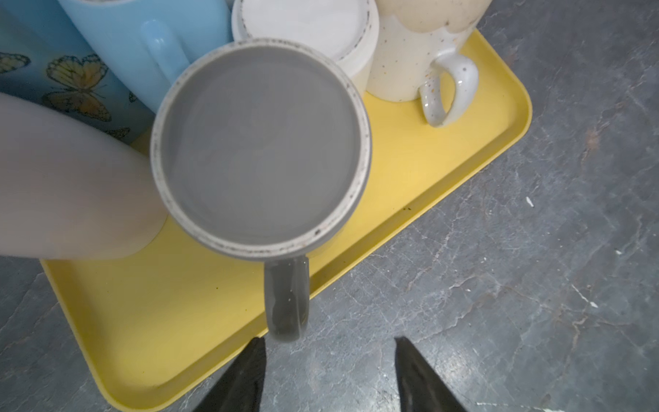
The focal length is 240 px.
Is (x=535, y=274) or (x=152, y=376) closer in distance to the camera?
(x=152, y=376)

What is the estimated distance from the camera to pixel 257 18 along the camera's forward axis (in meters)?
0.13

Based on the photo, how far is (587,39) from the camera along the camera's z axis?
23.6 cm

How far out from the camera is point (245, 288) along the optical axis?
0.602ft

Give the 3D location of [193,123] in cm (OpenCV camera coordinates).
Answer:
(-4.7, -2.7, 8.6)

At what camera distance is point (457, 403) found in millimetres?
62

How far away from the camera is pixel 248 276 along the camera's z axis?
0.18 meters

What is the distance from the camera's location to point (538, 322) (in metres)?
0.19

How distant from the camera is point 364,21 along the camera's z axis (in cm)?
13.2

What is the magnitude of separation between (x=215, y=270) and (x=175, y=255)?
32 millimetres

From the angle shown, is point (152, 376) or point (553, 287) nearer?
point (152, 376)

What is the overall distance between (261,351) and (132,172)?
14.2cm

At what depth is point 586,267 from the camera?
0.652 feet

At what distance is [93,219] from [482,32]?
33.4 centimetres

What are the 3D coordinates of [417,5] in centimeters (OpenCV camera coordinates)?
(4.9, -10.4, 13.6)

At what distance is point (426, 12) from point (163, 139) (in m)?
0.15

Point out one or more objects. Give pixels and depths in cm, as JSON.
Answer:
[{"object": "grey mug", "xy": [262, 149], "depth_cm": 8.5}, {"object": "yellow tray", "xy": [418, 167], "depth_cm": 20.5}]

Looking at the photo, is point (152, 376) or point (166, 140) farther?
point (152, 376)
